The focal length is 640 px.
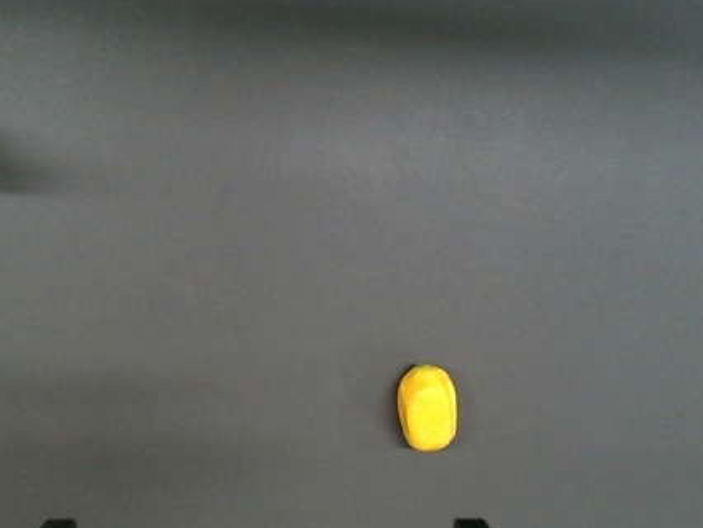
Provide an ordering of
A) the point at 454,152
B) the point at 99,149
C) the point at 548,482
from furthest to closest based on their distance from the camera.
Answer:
1. the point at 548,482
2. the point at 454,152
3. the point at 99,149

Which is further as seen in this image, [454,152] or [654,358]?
[654,358]

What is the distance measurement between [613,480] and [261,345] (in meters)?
0.373

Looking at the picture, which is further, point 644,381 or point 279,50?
point 644,381

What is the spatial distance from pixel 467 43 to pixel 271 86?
176 mm

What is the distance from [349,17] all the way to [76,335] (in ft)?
1.223

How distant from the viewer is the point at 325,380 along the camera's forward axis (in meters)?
0.591

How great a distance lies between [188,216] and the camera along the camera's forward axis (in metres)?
0.564

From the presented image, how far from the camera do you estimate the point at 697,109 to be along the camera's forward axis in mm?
612

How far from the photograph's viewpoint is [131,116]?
551mm

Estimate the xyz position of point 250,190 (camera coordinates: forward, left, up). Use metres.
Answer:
(0.569, 0.091, 0.065)

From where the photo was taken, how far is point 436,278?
596 millimetres

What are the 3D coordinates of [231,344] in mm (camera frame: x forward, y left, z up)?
(578, 111, -74)

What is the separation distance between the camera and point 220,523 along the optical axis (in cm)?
59.0

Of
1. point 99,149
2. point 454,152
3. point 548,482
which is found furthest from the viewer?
point 548,482

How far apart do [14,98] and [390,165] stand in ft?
1.096

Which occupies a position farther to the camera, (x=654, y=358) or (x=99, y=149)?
(x=654, y=358)

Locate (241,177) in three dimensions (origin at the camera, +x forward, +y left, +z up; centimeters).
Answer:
(56.7, 9.8, 7.6)

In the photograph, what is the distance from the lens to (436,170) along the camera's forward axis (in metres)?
0.588

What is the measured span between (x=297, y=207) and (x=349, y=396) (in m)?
0.183

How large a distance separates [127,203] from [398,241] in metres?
0.245

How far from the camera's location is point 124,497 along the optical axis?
577 mm

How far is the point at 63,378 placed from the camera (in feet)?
1.842
